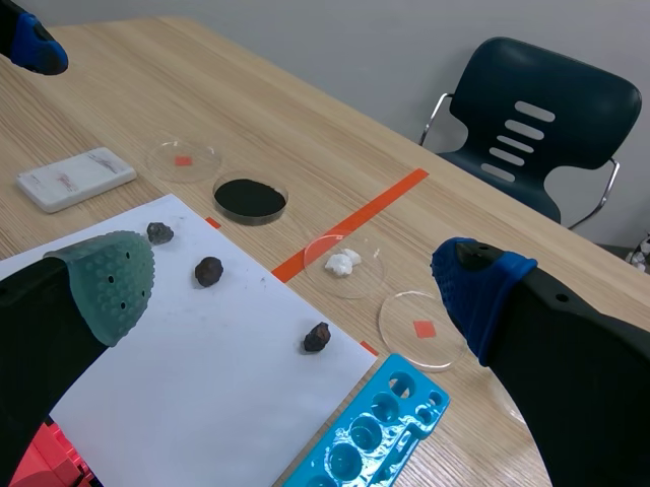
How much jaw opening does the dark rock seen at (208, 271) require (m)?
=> 0.026 m
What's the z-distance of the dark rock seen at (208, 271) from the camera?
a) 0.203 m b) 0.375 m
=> b)
